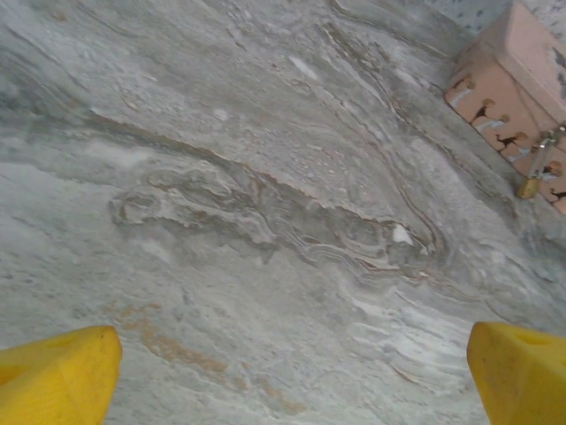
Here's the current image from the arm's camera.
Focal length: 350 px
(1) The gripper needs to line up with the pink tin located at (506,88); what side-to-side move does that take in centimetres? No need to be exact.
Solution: right by 25
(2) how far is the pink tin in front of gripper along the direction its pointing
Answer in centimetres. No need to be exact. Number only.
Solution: 35
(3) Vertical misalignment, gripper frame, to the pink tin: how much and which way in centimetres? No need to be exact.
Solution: up by 3
